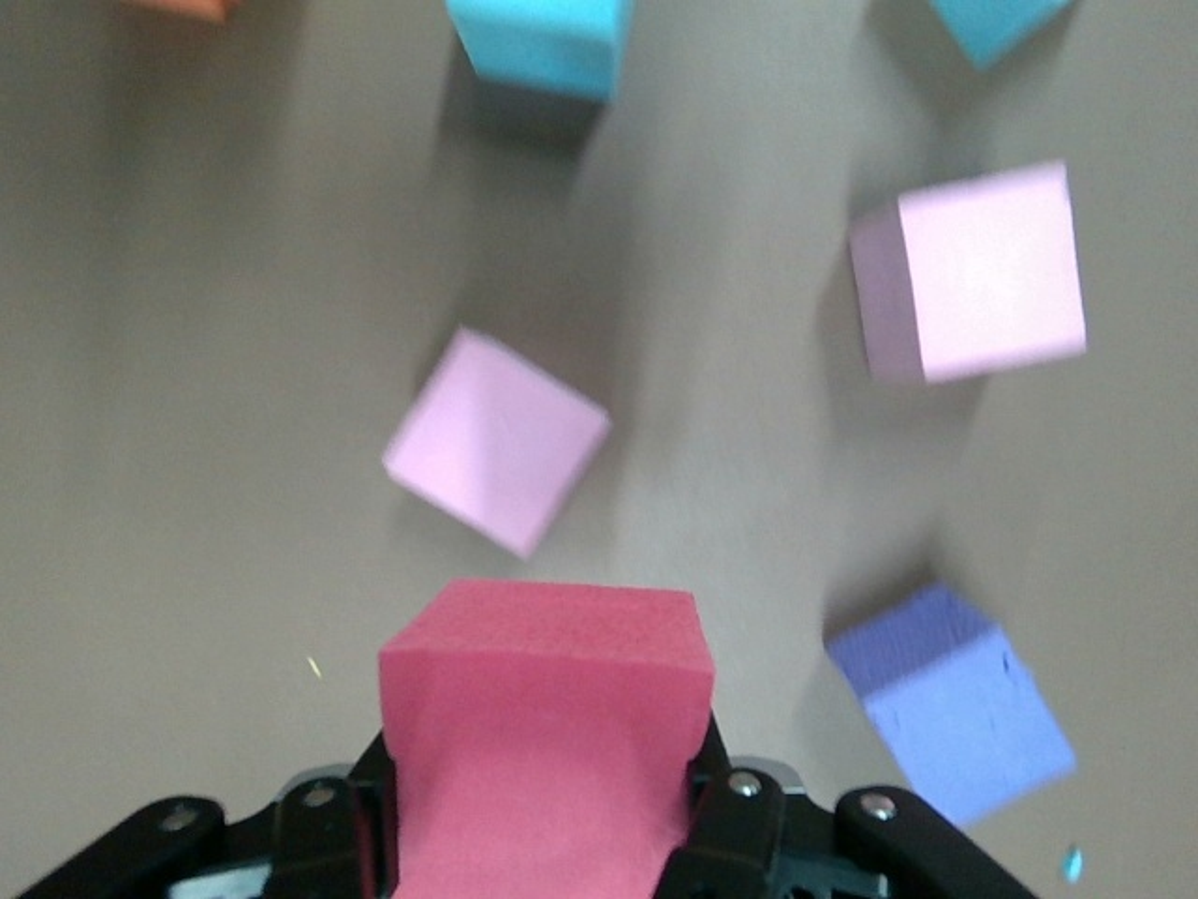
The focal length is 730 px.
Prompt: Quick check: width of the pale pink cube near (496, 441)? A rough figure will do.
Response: 7 cm

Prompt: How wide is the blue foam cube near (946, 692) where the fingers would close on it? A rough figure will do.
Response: 6 cm

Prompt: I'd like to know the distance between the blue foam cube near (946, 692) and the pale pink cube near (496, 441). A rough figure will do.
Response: 20 cm

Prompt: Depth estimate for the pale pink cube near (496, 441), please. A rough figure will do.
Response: 27 cm

